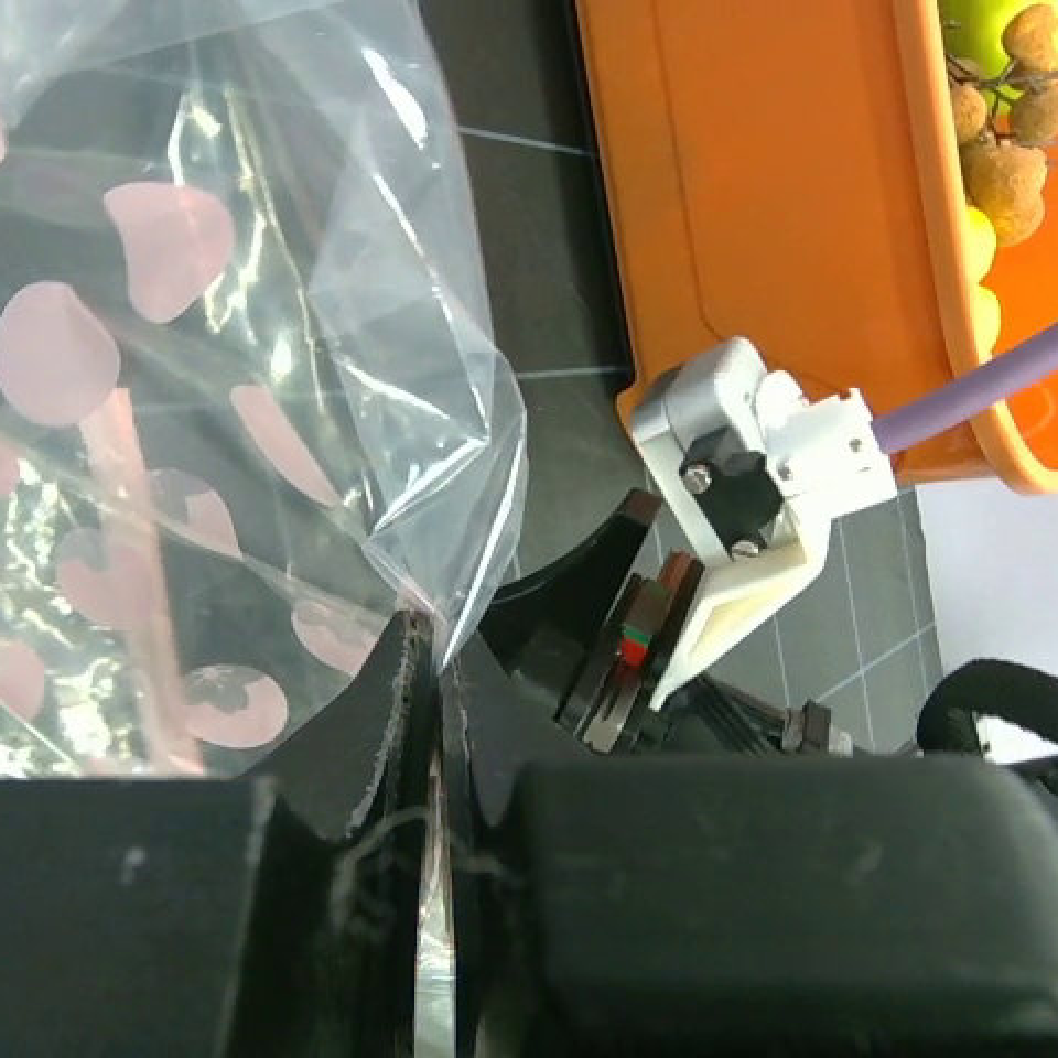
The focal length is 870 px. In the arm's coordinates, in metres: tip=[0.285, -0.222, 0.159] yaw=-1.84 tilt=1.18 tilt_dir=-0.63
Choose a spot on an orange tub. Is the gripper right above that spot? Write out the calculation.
Orange tub: at (785, 188)
Spot straight below the gripper: (122, 656)
Offset right in the image ≈ 0.201 m
Offset up in the image ≈ 0.179 m
Image right, in the arm's axes = (cos(yaw), sin(yaw)) = (cos(-1.84), sin(-1.84)) = (-0.266, -0.964)
Image up, in the arm's axes = (-sin(yaw), cos(yaw)) = (0.964, -0.266)
Move = offset right · image right + offset up · image up = 0.201 · (-0.266, -0.964) + 0.179 · (0.964, -0.266) = (0.119, -0.241) m
Target = tip + move = (0.285, -0.222) + (0.119, -0.241) = (0.404, -0.463) m
Length of the move = √(0.119² + (-0.241)²) = 0.269 m
Lined up (within 0.02 m)? 0.269 ≥ 0.02, so no
